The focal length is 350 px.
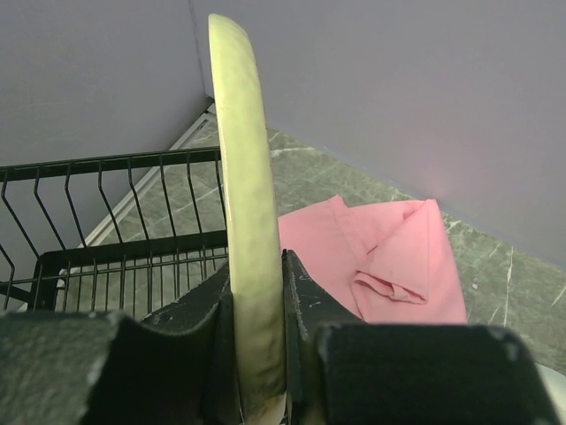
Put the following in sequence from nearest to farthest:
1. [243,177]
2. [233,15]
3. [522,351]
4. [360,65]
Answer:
1. [522,351]
2. [243,177]
3. [360,65]
4. [233,15]

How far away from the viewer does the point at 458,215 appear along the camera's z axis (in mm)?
546

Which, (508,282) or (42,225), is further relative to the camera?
(508,282)

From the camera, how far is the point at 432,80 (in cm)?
40.7

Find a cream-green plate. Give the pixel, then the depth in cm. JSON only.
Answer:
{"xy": [248, 221], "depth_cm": 10.2}

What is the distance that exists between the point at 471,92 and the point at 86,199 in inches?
21.03

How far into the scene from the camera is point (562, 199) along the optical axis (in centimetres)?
43.3

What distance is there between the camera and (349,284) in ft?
1.58

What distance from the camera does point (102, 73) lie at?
439mm

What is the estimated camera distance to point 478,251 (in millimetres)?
524

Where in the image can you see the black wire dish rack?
(115,164)

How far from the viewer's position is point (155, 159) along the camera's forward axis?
0.29 meters

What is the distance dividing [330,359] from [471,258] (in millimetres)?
564

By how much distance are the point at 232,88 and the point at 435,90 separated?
383mm

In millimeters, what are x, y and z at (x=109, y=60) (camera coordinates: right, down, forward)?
(-221, -198, 440)

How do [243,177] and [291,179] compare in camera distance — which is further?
[291,179]

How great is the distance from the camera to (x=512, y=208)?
484mm

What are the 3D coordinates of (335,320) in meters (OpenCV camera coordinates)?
(0.012, 0.023, 0.076)

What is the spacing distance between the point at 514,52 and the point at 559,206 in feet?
0.73
